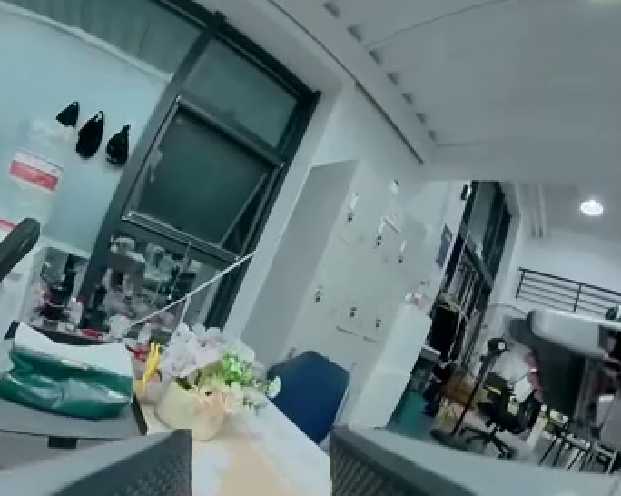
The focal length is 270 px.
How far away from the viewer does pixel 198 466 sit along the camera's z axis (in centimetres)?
31.5

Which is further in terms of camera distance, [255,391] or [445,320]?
[445,320]

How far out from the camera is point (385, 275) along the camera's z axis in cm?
180.1

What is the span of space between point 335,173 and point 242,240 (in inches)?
32.63

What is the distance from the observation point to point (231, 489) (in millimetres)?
295

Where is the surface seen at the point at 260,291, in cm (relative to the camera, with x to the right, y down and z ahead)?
(-31.4, 27.3, 169.7)

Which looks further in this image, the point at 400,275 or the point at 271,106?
the point at 271,106

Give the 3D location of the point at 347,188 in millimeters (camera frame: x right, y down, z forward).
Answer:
(203, -326, 1513)

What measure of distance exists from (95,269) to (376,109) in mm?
2407

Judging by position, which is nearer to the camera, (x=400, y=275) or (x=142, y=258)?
(x=142, y=258)

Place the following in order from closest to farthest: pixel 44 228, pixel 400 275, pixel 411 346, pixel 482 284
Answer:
pixel 44 228 → pixel 400 275 → pixel 411 346 → pixel 482 284

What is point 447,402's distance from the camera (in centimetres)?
327.8

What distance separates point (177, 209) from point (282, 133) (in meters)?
1.07

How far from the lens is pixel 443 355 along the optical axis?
3202 mm

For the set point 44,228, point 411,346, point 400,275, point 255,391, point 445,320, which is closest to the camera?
point 255,391

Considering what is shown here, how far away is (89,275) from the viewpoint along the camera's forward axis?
125.5 cm

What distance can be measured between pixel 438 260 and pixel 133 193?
3247 millimetres

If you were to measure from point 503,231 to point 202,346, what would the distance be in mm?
7642

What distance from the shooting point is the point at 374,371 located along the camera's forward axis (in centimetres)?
189.6

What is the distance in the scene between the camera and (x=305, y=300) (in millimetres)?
1389

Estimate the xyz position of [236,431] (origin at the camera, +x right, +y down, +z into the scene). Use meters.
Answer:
(-0.140, 0.368, 0.460)

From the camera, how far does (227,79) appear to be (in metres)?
1.88

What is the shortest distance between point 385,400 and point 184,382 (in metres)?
2.08
